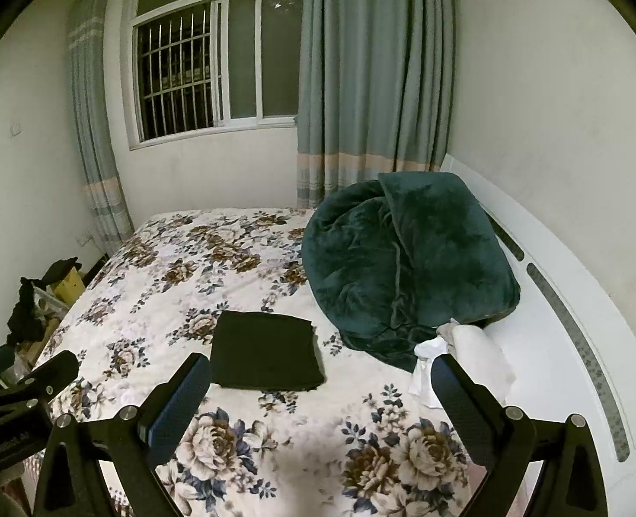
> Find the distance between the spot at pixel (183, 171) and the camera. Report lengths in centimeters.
~187.2 cm
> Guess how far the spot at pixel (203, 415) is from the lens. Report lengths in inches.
~26.7 in
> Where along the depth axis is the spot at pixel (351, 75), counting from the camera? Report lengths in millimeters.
~1405 mm
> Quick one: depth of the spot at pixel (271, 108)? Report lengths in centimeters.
~171.1 cm
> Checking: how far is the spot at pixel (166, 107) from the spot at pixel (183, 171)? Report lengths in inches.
~26.2 in
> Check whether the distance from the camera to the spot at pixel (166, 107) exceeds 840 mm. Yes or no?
Yes
